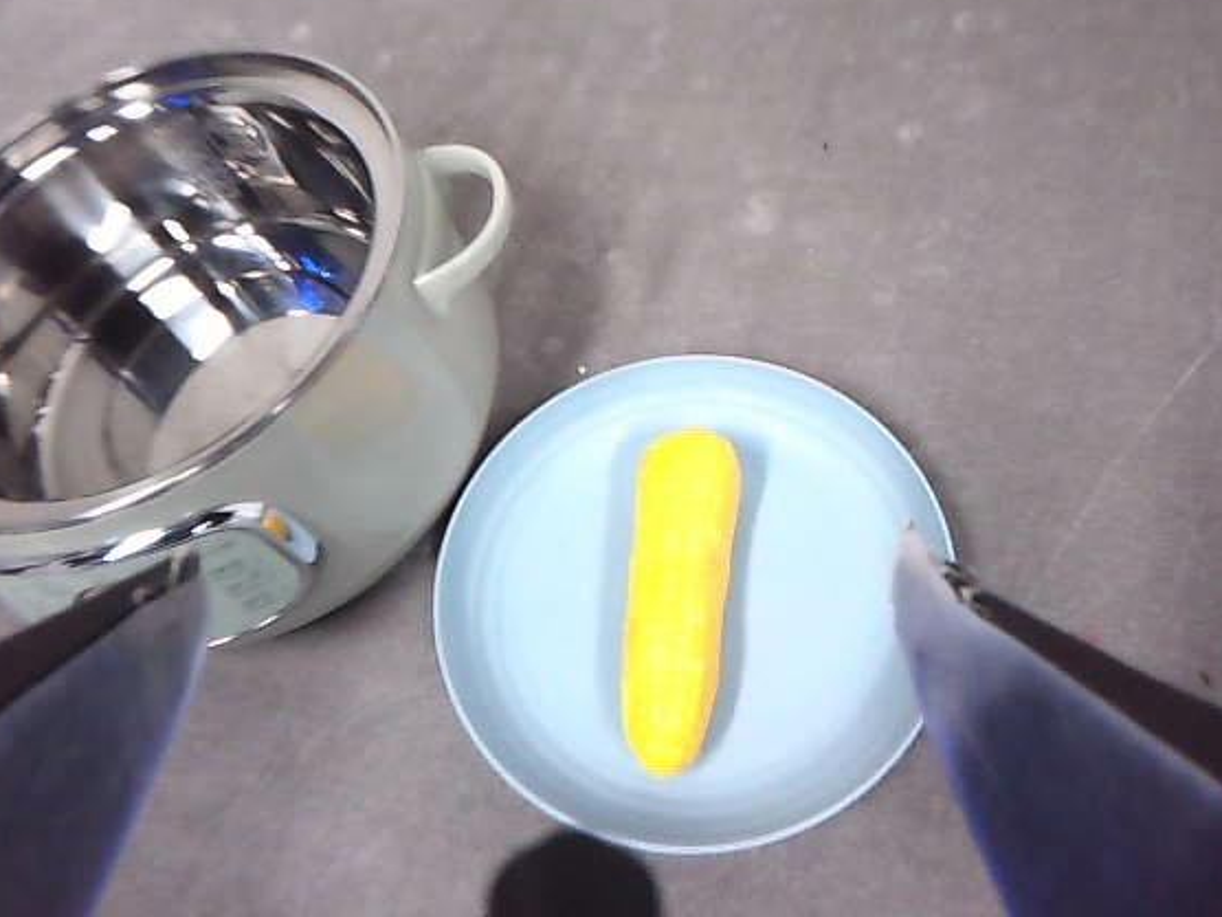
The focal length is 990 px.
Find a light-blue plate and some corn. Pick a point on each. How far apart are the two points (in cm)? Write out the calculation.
Light-blue plate: pixel (816, 713), depth ≈ 36.4 cm
Corn: pixel (689, 471), depth ≈ 38.9 cm
Gap across the image ≈ 9.6 cm
Depth gap = 38.9 − 36.4 = 2.5 cm
Straight-line distance = √(gap across the image² + depth gap²) = √(9.6² + 2.5²) = 9.9 cm
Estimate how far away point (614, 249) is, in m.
0.514
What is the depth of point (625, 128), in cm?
56.0
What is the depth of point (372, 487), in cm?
37.3
